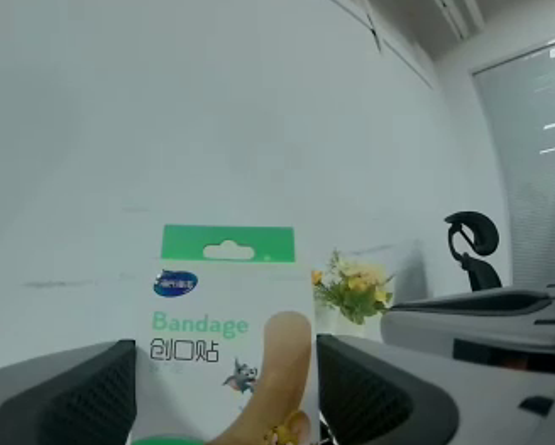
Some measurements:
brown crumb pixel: No brown crumb visible
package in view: Yes
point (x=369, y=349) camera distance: 3 in
